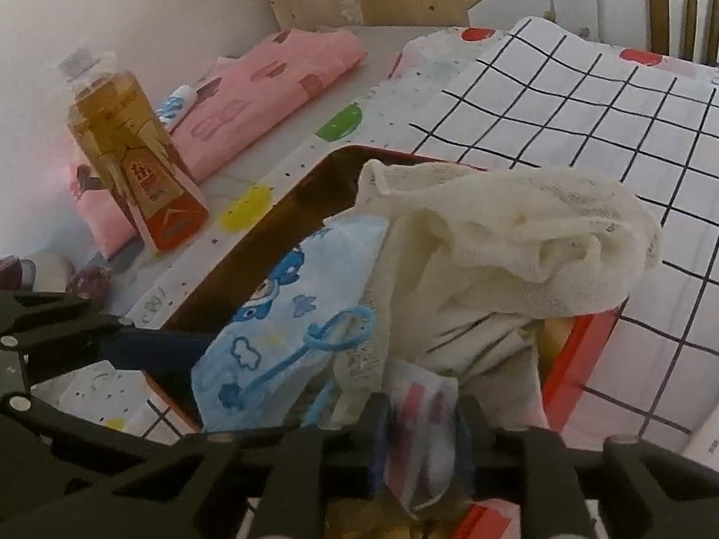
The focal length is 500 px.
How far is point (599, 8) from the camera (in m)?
0.963
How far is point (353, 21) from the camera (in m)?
0.581
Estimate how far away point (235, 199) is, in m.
0.398
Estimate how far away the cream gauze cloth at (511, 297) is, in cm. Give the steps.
Real span ≈ 9.5 cm
Edge pixels: (364, 292), (623, 301)
Span in pixels = sqrt((623 - 364)^2 + (301 - 292)^2) = 259 px
Distance from the camera = focal length * real span / span in pixels = 500 * 9.5 / 259 = 18.3 cm
